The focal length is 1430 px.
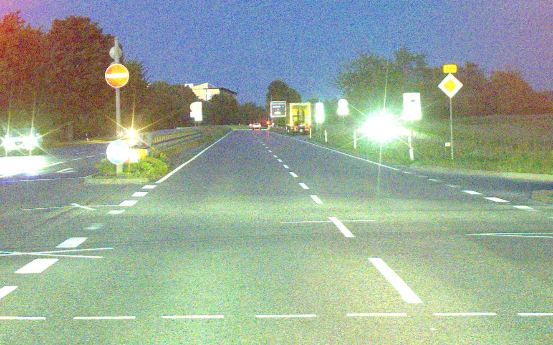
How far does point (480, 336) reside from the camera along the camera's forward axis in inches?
405

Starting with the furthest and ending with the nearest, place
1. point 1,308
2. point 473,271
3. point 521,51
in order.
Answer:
point 521,51 → point 473,271 → point 1,308

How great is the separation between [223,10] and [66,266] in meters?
21.4

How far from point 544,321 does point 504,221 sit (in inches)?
444

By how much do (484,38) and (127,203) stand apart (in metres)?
22.9

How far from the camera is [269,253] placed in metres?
16.8

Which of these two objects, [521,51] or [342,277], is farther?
[521,51]

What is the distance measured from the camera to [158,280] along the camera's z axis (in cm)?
1406

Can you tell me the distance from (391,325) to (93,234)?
9.35m

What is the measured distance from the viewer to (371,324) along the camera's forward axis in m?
10.8

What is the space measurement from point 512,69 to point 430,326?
36782 mm

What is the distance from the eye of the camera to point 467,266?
1540 centimetres

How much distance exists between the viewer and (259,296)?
1262 centimetres

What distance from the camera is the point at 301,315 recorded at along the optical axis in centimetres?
1142

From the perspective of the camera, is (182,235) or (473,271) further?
(182,235)

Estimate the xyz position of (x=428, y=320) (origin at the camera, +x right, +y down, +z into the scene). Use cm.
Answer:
(117, 113, 1103)

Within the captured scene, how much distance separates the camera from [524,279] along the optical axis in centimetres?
1400

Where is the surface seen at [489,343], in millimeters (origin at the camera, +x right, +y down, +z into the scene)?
(1480, 1183, 10009)

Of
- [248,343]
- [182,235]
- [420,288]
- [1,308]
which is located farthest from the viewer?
[182,235]

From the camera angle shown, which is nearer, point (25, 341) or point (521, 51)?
point (25, 341)

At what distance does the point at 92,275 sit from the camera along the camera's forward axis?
14.4 metres

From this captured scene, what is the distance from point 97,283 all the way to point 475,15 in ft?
114

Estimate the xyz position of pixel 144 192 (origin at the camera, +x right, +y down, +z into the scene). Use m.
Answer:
(-2.83, 0.42, 30.63)
